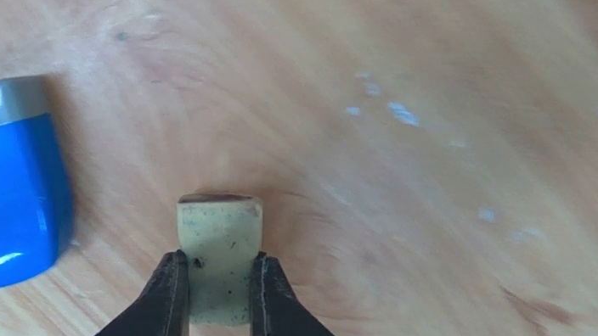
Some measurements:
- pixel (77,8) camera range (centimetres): 14.2
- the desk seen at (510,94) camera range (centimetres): 15.7
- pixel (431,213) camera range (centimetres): 16.2
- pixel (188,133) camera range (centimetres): 15.1
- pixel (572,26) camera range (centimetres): 15.6
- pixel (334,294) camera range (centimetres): 16.4
